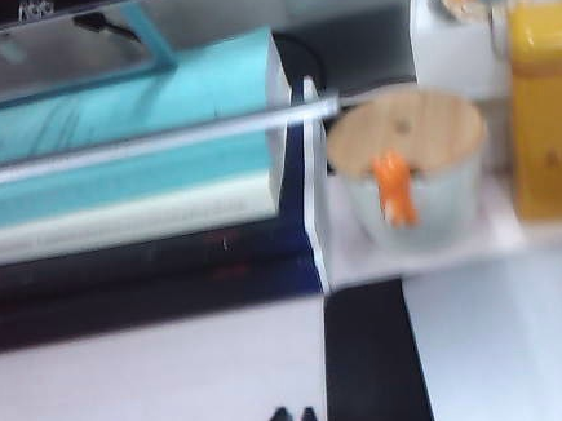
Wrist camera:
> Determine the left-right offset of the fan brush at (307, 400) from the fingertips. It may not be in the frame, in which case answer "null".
null
